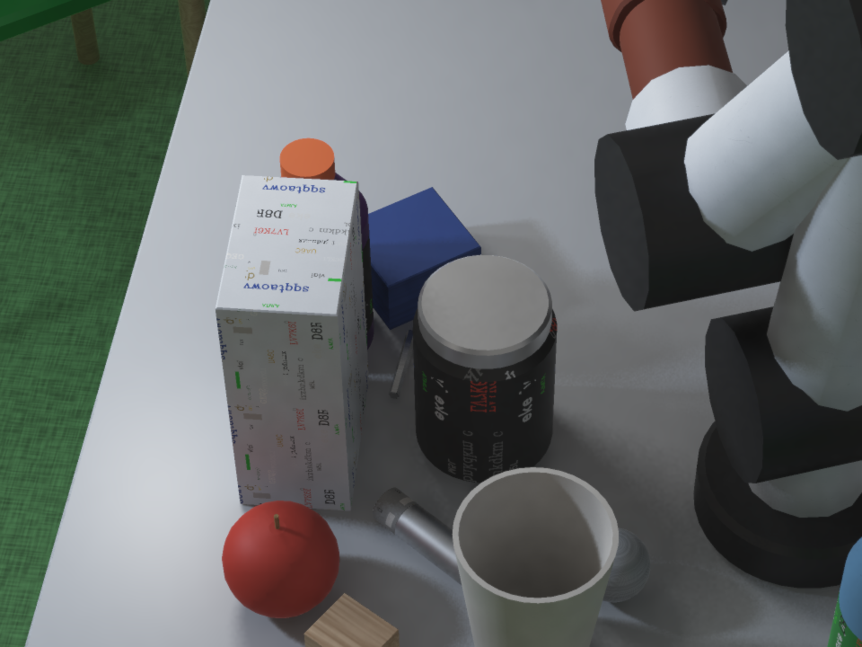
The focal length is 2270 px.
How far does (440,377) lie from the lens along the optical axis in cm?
121.5

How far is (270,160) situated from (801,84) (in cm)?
54.0

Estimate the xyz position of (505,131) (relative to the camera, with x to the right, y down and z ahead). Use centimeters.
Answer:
(4.8, -12.4, 146.4)

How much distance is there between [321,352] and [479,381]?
0.303ft

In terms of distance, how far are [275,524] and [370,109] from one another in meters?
0.384

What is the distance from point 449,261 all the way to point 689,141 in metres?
0.280

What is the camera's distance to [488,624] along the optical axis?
44.61 inches

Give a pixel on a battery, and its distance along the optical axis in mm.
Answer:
(417, 529), 1234 mm

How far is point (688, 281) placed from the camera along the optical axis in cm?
108.9

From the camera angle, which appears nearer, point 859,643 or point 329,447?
point 859,643

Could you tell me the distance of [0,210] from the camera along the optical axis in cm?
273.1

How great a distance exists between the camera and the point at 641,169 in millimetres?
1077

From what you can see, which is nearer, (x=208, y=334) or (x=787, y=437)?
(x=787, y=437)

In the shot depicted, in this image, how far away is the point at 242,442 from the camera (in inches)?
48.34

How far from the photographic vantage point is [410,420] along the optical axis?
1309mm

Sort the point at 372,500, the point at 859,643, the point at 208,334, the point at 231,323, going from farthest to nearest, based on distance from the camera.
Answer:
the point at 208,334, the point at 372,500, the point at 231,323, the point at 859,643

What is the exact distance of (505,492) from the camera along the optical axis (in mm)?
1155

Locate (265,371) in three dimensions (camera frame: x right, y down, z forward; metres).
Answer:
(-0.086, 0.025, 1.180)
